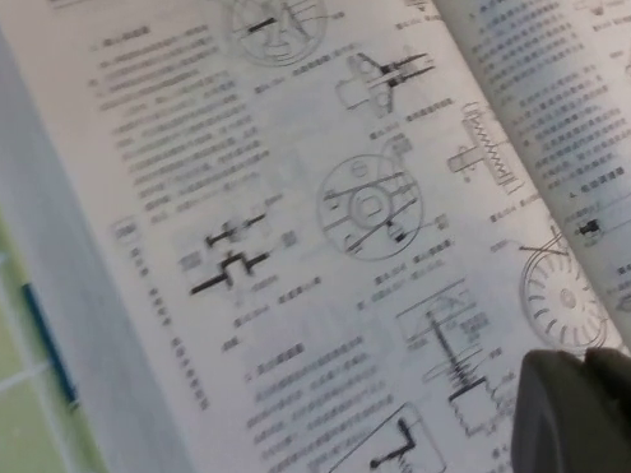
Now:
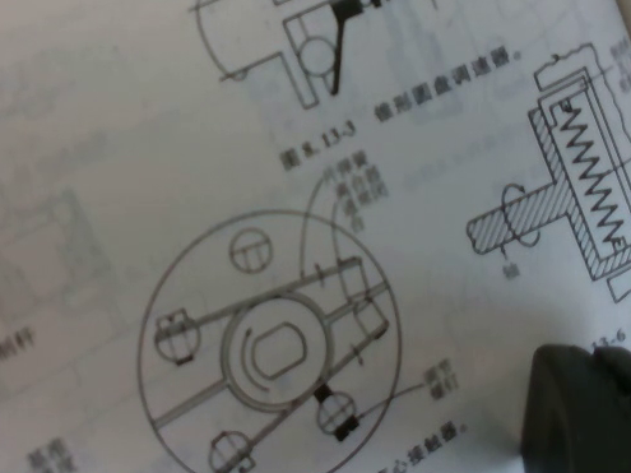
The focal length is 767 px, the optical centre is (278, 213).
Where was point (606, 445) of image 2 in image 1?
on the gripper
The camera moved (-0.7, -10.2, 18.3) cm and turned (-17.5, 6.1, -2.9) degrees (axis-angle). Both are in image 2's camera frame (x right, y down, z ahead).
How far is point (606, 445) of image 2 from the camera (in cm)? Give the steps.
Same point in image 1: it moves with the camera, so can't triangulate
Depth by eye ~ 7.1 cm
